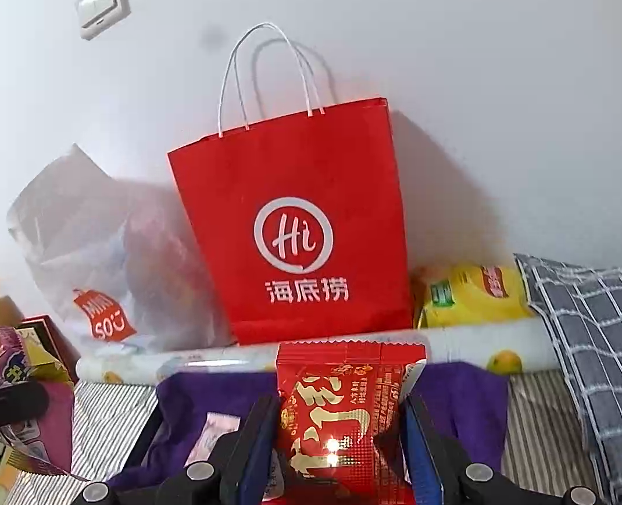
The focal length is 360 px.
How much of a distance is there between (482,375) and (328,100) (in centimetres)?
33.8

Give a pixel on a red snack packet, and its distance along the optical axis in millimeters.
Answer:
(342, 412), 97 millimeters

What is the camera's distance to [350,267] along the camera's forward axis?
1.190 feet

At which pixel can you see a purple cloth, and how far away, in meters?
(455,401), 0.287 meters

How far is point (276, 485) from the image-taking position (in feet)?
0.296

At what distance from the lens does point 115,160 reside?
18.28 inches

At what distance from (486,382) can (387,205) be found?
0.189m

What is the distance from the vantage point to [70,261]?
363 millimetres

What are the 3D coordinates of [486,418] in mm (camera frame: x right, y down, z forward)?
(148, 136, 252)

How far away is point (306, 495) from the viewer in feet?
0.287

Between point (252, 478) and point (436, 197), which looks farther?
point (436, 197)

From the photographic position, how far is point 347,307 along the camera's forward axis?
0.385 meters

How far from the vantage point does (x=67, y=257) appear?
35.9 centimetres

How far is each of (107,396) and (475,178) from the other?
1.882 ft

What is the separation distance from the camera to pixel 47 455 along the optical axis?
12.8 cm

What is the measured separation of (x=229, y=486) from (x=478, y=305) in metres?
0.372

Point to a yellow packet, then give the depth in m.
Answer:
(472, 290), 0.394 m

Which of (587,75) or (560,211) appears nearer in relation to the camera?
(587,75)

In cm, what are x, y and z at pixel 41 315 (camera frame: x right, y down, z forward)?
(-66.6, 11.8, 68.8)

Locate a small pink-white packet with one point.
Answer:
(217, 430)

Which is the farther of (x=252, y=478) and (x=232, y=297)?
(x=232, y=297)

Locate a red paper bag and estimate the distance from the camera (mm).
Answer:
(298, 226), 358 mm
